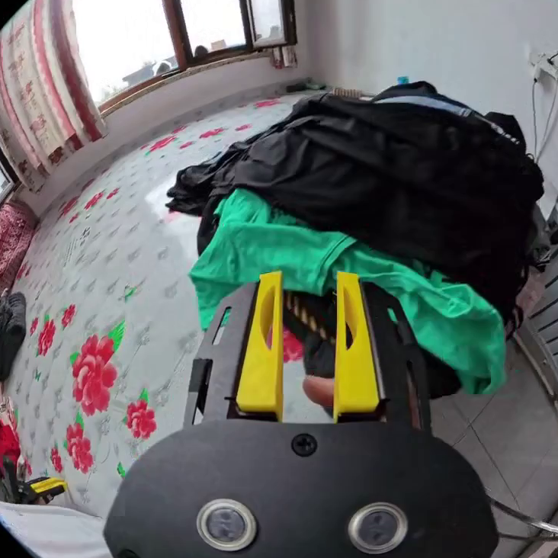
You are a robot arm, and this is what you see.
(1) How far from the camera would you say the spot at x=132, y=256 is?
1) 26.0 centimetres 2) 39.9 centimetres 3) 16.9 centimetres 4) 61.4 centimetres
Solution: 4
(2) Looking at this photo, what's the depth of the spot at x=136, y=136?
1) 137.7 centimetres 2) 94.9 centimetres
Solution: 1
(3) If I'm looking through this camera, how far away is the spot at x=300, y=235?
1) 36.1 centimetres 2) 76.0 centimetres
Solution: 1
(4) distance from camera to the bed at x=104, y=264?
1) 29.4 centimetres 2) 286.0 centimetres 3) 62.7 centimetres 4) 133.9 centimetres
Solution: 3
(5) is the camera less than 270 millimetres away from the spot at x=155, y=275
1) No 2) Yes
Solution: 1
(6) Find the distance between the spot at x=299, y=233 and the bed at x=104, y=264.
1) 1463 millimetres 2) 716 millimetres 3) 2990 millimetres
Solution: 2
